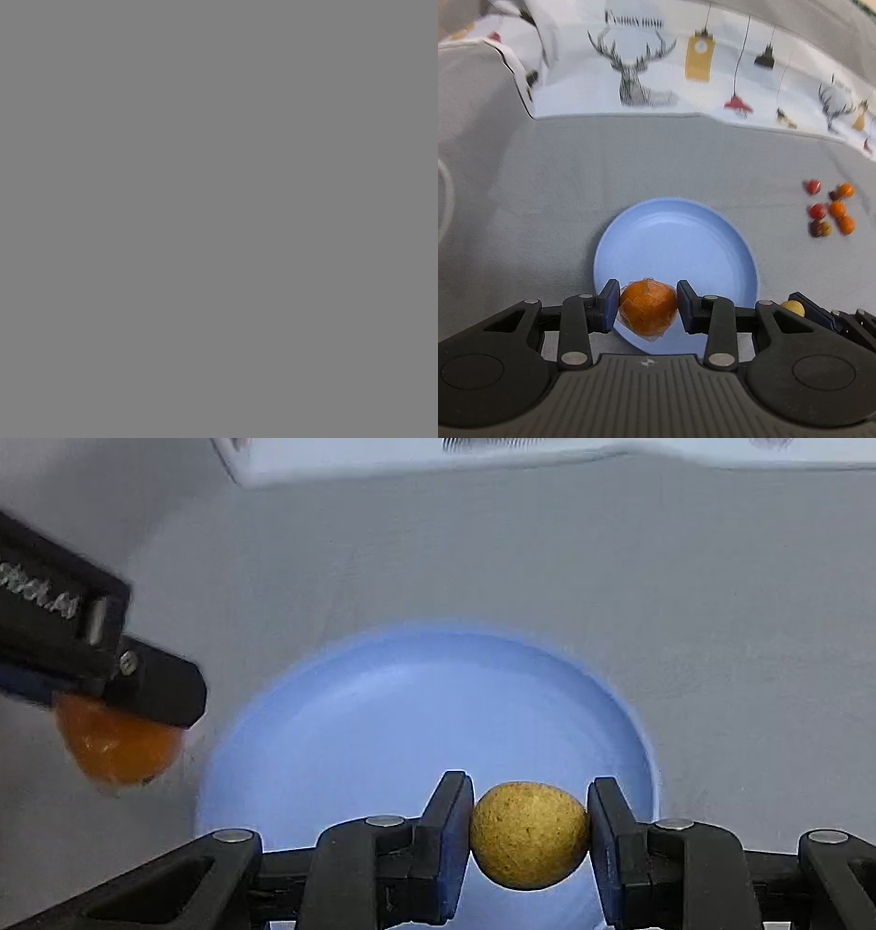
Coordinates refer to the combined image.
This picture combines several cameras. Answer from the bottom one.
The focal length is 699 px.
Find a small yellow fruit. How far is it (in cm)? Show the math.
Location: (528, 834)
Opposite edges: (529, 782), (529, 891)
Span in the image = 891 - 782 = 109 px
Physical span ≈ 2.0 cm
Depth = focal length * physical span / span in the image = 699 * 2.0 / 109 = 12.8 cm
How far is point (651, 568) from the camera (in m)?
0.424
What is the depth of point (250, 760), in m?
0.305
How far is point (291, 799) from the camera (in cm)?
29.9
